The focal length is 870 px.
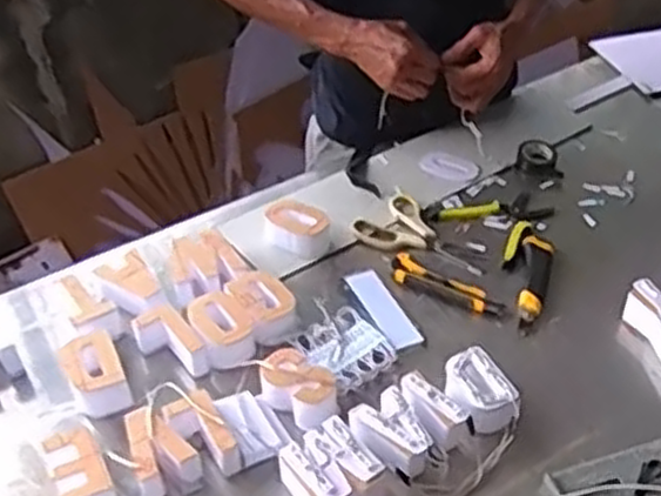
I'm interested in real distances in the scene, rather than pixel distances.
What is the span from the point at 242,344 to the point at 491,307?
0.991 feet

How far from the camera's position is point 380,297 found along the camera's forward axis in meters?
1.071

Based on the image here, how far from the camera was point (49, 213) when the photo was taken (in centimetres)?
189.3

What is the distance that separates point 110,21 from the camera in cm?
178.5

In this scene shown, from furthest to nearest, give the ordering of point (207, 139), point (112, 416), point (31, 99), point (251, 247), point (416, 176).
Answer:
point (207, 139), point (31, 99), point (416, 176), point (251, 247), point (112, 416)

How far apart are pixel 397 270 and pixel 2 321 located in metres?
0.471

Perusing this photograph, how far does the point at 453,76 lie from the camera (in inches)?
48.15

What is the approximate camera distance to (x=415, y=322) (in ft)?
3.399

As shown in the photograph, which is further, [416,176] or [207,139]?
[207,139]

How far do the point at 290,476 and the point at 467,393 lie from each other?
20.7 cm

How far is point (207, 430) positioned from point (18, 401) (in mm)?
258

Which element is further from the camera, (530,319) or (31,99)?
(31,99)

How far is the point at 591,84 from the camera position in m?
1.474

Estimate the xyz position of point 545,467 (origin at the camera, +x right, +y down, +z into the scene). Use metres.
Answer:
(0.226, 0.230, 0.882)

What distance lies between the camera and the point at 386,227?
1.174 meters

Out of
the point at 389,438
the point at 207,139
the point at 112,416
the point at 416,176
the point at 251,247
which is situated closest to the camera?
the point at 389,438

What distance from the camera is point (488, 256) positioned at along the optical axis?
3.706 ft

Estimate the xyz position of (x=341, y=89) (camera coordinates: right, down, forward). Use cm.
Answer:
(2.0, -23.9, 134.4)

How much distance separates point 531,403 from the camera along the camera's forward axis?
939mm

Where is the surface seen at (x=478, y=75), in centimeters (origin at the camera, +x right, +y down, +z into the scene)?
(21.0, -24.0, 121.1)

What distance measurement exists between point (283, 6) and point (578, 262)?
0.519m

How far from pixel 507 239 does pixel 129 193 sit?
105.9cm

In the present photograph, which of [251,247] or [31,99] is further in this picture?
[31,99]
